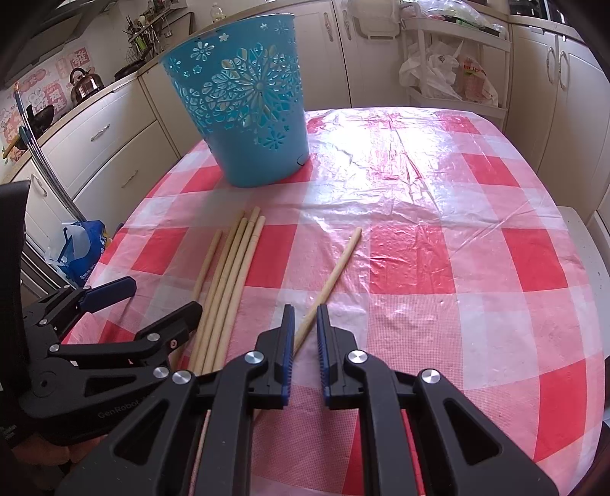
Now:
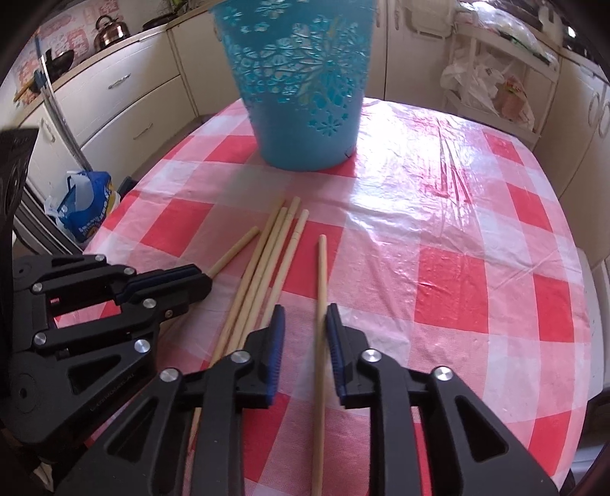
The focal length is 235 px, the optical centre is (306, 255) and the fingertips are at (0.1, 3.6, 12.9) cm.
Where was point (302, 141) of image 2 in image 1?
[254, 159]
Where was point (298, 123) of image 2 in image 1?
[246, 143]
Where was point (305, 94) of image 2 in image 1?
[246, 117]
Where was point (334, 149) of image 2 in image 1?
[285, 160]
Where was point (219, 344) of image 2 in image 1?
[196, 339]
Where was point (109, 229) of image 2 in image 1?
[104, 263]
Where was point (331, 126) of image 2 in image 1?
[275, 140]
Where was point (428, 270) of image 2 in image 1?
[380, 245]
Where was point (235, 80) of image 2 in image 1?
[191, 118]
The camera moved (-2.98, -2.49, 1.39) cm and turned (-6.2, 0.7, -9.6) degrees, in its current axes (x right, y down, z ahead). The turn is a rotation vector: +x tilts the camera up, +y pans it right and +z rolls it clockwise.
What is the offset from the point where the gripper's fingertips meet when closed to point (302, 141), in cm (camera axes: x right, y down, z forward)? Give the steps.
Same point in image 1: (254, 159)
Lens distortion: too large to triangulate
Estimated depth ≈ 17.3 cm
Right of the camera ≈ -0.3 cm
Down from the camera ≈ -9.1 cm
From the fingertips = (right, down, depth) − fingertips = (-0.3, -9.1, 17.3) − (0.1, 3.6, 12.9) = (-0.4, -12.7, 4.4) cm
If I closed now, would that point be between the fingertips? no
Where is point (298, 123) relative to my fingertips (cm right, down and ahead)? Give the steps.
Same point in image 1: (246, 143)
Lens distortion: too large to triangulate
Estimated depth ≈ 15.7 cm
Right of the camera ≈ -0.6 cm
Down from the camera ≈ -9.9 cm
From the fingertips = (right, down, depth) − fingertips = (-0.6, -9.9, 15.7) − (0.1, 3.6, 12.9) = (-0.7, -13.5, 2.8) cm
If I closed now, would that point be between the fingertips? no
